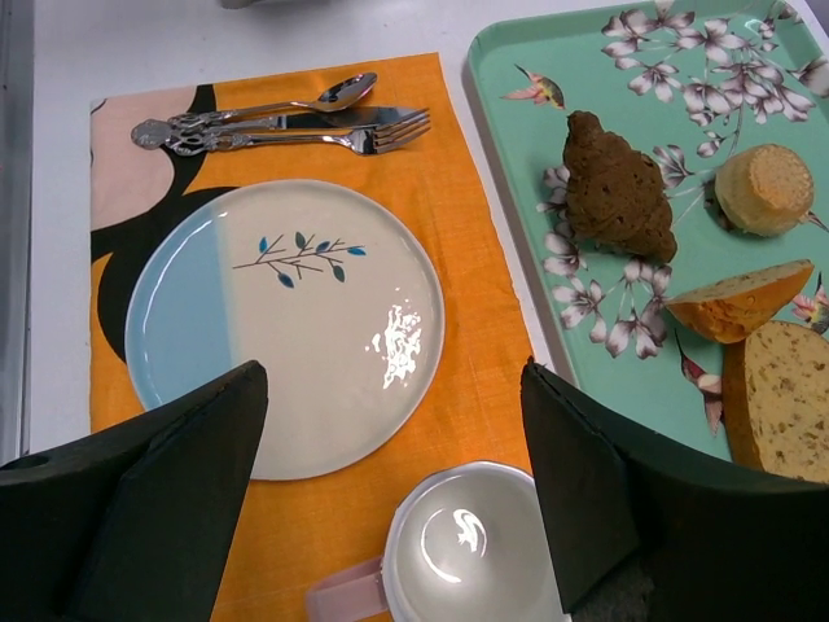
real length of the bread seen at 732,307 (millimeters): 78
